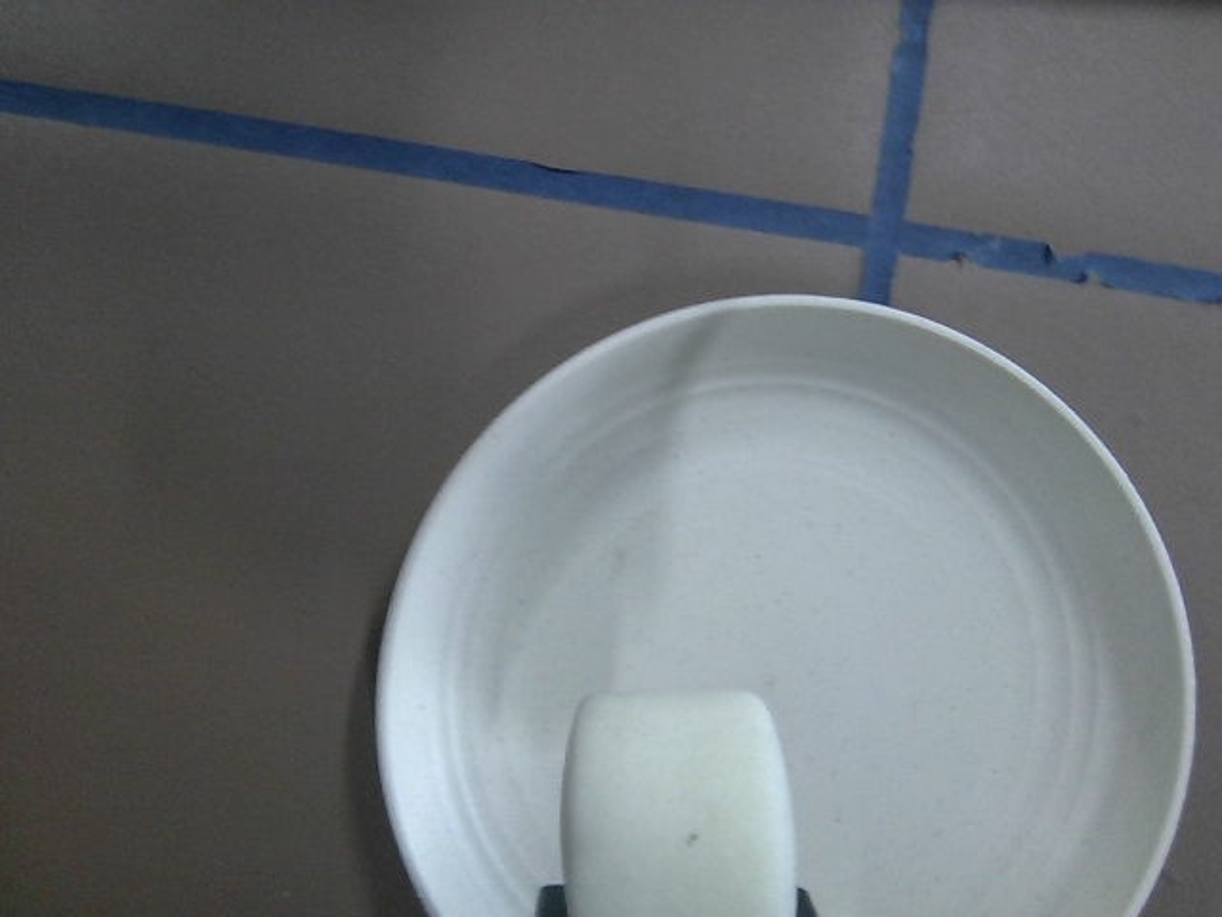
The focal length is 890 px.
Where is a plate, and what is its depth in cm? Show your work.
Pixel: (816, 505)
Opposite edges: (392, 606), (1182, 606)
Size in the image = 1182 - 392 = 790 px
Real size: about 19.8 cm
Depth = focal length * real size / size in the image = 890 * 19.8 / 790 = 22.3 cm
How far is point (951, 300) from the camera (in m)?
0.255
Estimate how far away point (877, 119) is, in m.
0.258
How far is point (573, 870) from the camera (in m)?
0.141
